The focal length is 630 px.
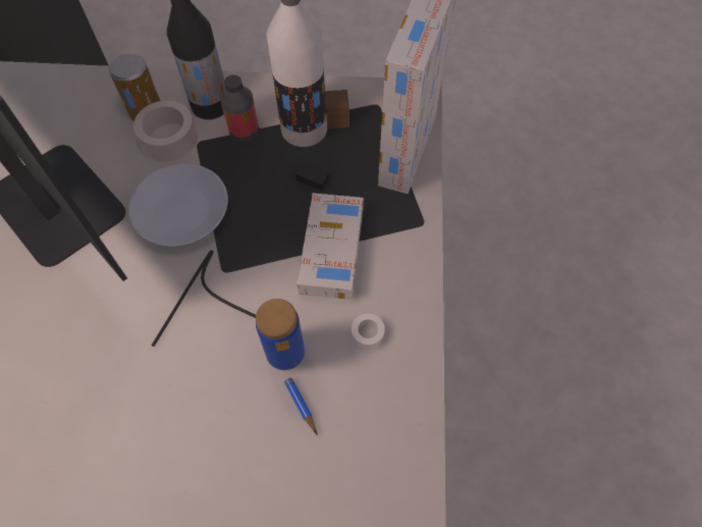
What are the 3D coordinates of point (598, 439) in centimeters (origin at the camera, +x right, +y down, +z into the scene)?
(70.9, 50.5, 181.9)

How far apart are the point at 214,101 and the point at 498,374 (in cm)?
119.3

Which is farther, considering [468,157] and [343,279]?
[468,157]

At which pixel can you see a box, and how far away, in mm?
(330, 247), 1045 mm

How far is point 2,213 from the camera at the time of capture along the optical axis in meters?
1.11

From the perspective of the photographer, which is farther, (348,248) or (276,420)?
(348,248)

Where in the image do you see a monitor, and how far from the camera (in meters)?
(8, 199), 1.126 meters

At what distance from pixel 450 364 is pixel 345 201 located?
0.99m

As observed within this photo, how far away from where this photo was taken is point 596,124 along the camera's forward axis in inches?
93.05

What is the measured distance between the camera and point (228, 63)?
2517mm

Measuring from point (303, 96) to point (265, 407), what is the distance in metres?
0.52

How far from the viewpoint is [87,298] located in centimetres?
104.5

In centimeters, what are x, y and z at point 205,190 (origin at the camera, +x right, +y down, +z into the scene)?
(-26.1, -13.2, 113.6)

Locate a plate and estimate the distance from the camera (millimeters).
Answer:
(177, 205), 1125 millimeters

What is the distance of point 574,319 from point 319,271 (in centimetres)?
123.9

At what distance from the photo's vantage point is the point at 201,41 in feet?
3.49

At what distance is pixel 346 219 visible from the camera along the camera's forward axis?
3.510ft

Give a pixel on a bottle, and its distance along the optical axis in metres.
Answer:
[194,49], 1.069 metres

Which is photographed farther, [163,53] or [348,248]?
[163,53]

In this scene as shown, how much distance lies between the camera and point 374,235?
1099 mm

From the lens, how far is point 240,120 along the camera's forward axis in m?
1.14
